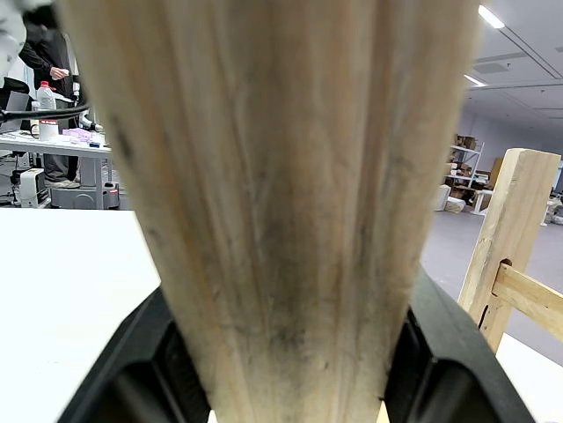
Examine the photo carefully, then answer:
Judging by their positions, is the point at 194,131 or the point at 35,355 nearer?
the point at 194,131

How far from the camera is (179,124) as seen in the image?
1.98 inches

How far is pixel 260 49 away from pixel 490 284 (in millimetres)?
247

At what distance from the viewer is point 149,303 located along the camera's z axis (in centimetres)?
7.1

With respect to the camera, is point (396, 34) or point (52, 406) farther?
point (52, 406)

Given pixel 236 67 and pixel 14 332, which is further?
pixel 14 332

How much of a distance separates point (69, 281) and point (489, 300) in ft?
1.567

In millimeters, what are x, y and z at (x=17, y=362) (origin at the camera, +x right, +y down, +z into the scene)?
(-243, 122, 232)

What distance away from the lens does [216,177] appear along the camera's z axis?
0.054 meters

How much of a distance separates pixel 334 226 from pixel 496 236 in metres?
0.207

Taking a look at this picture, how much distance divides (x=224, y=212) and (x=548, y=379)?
43.0cm

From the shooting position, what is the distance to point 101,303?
32.3cm

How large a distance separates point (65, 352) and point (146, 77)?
1.035 feet

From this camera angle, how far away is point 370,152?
0.050m

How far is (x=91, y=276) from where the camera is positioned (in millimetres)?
376

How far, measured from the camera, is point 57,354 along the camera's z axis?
0.806ft

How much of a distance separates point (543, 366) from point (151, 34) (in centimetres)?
47.5

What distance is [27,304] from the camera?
0.306 m

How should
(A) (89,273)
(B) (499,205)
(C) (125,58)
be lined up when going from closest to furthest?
(C) (125,58), (B) (499,205), (A) (89,273)

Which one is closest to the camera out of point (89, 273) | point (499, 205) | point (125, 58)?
point (125, 58)

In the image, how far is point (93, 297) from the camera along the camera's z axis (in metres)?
0.332

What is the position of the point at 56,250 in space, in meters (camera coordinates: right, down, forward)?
(-0.377, 0.042, 0.430)

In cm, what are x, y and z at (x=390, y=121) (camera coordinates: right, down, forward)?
(1.8, -1.8, 4.7)
